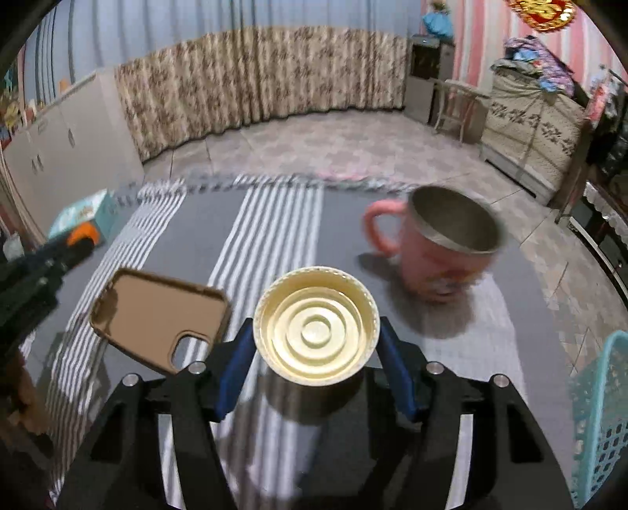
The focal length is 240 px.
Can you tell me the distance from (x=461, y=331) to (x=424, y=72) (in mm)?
2688

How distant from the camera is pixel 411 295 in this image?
182 millimetres

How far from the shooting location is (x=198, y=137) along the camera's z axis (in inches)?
71.98

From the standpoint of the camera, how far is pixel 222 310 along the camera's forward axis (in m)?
0.169

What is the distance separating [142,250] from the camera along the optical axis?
221mm

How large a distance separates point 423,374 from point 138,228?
329mm

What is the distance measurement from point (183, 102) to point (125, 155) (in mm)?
704

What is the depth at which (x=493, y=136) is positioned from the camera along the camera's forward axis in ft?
4.360

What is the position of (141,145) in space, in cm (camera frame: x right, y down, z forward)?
(-144.9, -93.2, 147.0)

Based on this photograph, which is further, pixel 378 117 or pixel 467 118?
pixel 378 117

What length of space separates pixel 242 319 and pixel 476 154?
2.238m

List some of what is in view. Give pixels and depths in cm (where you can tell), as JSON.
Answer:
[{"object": "teal basket", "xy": [601, 412]}, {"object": "cream ribbed lid", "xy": [316, 345], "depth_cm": 10.5}, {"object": "pink mug", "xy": [444, 255], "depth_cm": 13.2}]

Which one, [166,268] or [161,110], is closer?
[166,268]

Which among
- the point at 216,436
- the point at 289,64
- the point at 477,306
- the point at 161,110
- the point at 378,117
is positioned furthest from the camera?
the point at 378,117

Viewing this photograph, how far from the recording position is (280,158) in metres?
1.402

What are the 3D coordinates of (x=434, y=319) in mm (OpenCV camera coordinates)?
(92, 48, 166)

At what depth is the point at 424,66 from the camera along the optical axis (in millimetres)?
1687

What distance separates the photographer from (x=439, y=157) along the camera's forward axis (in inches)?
58.26
